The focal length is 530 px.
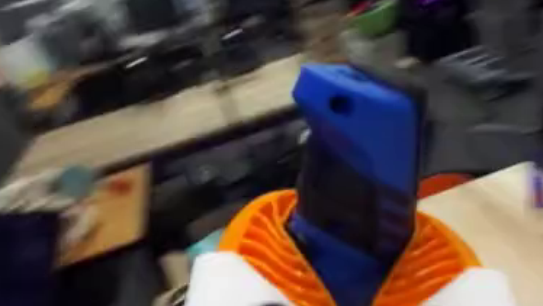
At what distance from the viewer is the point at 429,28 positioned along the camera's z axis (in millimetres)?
4521

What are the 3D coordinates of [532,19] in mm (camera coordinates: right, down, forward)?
(1878, -971, 3666)

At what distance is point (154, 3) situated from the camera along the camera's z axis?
3844mm

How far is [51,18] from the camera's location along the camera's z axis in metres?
4.17

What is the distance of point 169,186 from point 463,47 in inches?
131.47

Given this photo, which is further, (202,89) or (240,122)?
(202,89)

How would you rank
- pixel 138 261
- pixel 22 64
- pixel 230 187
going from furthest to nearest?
pixel 22 64 > pixel 230 187 > pixel 138 261

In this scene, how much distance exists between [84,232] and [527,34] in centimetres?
339.3

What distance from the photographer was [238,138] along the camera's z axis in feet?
6.89

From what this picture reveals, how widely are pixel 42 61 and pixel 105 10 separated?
0.57m

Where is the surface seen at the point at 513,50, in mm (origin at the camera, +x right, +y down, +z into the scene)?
(1744, -751, 3681)

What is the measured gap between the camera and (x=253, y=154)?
299.1cm

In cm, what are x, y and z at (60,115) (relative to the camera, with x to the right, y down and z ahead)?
(-130.3, -23.2, 353.3)

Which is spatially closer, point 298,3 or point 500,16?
point 298,3

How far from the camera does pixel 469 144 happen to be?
1.74m

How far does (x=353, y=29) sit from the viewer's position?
2.46 metres

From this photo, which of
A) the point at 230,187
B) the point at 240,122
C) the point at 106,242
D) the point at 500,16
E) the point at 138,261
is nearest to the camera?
the point at 106,242

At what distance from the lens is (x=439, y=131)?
2.13m

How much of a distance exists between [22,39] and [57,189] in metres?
2.90

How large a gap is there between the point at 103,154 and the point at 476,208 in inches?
61.12

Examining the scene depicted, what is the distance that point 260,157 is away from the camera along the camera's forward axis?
2.98 meters

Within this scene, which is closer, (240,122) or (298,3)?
(240,122)

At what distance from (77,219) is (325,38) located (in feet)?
5.26
